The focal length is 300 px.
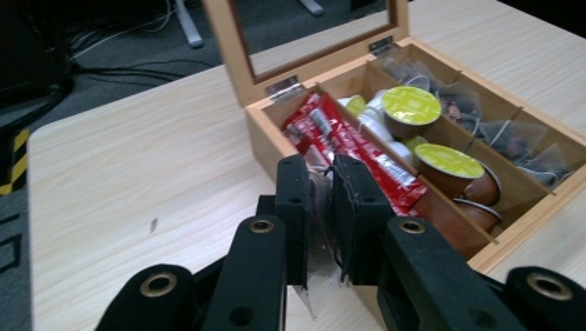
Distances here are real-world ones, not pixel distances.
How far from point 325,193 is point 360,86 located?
0.28m

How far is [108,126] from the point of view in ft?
1.28

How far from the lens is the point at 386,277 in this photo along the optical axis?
75mm

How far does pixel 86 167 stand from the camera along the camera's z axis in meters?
0.35

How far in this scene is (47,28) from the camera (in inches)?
64.68

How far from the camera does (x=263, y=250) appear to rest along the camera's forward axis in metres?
0.06

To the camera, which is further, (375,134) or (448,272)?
(375,134)

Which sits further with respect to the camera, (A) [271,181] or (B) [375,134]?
(A) [271,181]

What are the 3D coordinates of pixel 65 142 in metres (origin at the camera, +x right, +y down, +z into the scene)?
(-0.287, -0.029, 0.376)

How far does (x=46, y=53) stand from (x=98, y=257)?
152.5 centimetres

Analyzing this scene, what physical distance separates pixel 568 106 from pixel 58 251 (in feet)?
2.03

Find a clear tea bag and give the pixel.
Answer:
[318,233]

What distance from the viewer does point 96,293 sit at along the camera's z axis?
262mm

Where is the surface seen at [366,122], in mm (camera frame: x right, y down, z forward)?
(74, -44, 302)

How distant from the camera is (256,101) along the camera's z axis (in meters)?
0.30

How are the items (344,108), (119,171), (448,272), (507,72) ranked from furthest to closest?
(507,72) > (119,171) > (344,108) > (448,272)

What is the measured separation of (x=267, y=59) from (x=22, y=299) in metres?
1.04

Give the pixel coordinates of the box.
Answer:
(277,145)

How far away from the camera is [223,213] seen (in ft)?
1.01
